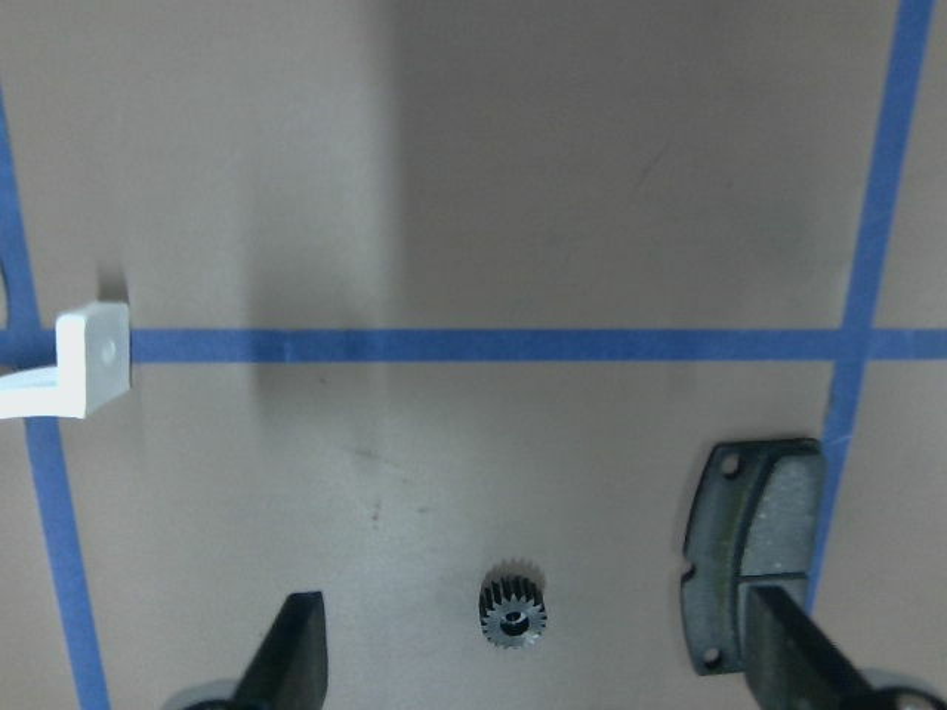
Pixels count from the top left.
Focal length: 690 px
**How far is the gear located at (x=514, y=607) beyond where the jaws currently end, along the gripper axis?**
about 0.056 meters

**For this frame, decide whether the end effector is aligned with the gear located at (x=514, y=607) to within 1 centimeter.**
no

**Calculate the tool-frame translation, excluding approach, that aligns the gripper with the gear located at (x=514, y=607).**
left by 0.001 meters, then down by 0.029 meters

